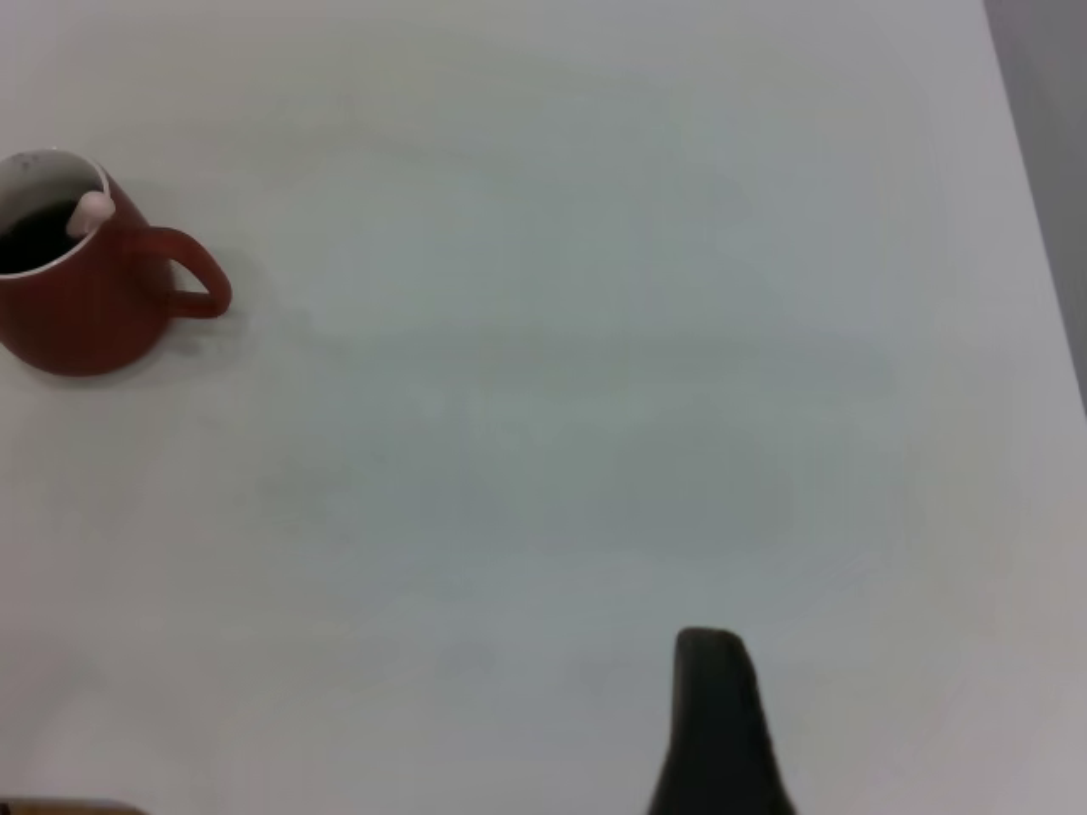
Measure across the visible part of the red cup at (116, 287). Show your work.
Real size ≈ 10.1 cm
Edge pixels: (116, 182), (116, 370)
Size in pixels = 370 − 182 = 188 px
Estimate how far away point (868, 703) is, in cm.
46.4
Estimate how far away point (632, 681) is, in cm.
46.9
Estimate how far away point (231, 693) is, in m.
0.468
